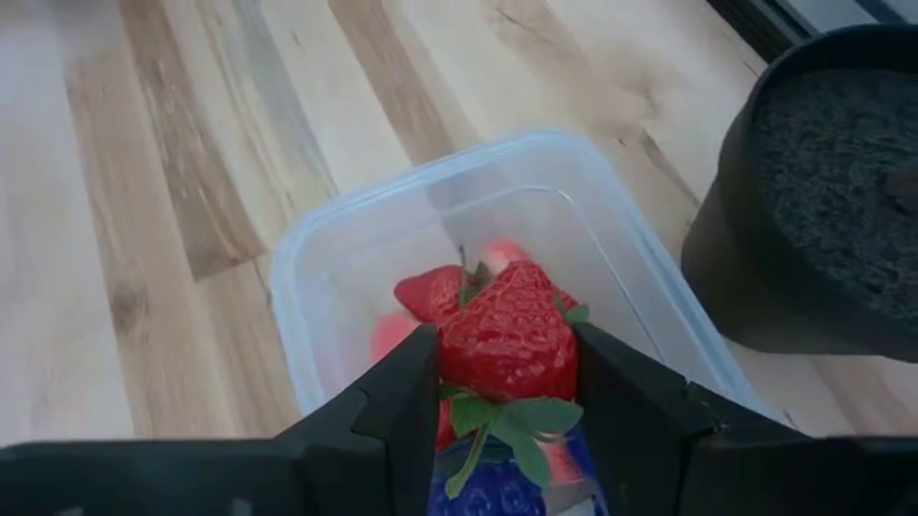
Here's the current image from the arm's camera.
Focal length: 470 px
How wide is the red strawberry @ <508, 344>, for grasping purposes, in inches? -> 1.1 in
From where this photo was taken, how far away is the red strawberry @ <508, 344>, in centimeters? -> 9.1 cm
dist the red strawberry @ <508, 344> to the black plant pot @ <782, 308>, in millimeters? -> 130 mm
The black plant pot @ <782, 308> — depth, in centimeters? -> 16.6 cm
